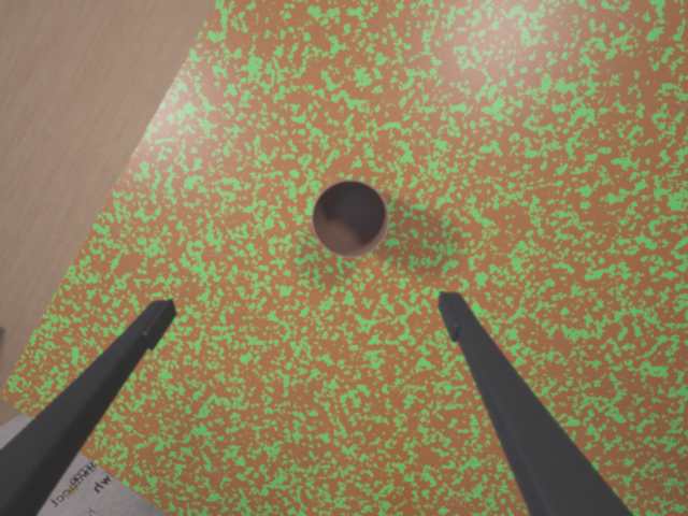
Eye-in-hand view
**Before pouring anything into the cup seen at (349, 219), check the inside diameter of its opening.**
5.5 cm

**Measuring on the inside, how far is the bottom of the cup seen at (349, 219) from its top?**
6.0 cm

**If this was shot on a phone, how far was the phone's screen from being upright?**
79°

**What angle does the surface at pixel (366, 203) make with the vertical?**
90°

